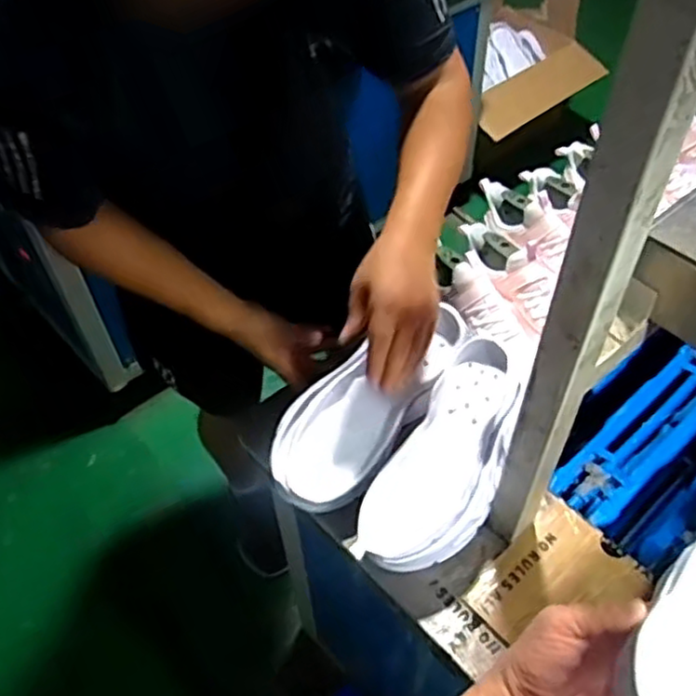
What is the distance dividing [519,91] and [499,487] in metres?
1.577

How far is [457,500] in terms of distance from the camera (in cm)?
74.6

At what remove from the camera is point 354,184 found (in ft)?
3.459

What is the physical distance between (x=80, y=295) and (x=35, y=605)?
2.039 feet

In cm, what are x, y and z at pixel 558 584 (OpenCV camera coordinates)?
(23.5, 26.2, 75.4)

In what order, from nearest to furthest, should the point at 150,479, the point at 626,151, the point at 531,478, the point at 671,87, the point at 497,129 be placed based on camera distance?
the point at 671,87
the point at 626,151
the point at 531,478
the point at 150,479
the point at 497,129

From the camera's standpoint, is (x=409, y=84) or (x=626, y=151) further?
(x=409, y=84)

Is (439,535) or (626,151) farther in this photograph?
(439,535)

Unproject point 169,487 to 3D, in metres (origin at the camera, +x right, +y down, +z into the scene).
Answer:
(-0.393, 0.315, 1.610)

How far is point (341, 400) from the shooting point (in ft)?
2.698

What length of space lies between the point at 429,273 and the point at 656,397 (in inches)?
17.83

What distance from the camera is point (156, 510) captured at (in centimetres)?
156.9

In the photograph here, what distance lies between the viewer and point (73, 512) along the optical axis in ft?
5.267

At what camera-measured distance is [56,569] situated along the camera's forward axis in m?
1.482

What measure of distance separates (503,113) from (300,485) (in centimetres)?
159.5

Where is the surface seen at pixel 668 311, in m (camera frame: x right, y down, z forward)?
(0.288, -0.032, 0.611)

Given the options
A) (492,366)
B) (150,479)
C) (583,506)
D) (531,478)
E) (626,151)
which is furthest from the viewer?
(150,479)

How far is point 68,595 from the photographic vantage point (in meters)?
1.433

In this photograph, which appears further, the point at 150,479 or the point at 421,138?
the point at 150,479

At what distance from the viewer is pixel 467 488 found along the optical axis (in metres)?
0.748

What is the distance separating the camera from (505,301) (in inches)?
37.50

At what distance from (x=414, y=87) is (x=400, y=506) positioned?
0.466 metres

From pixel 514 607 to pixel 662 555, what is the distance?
22.0 cm
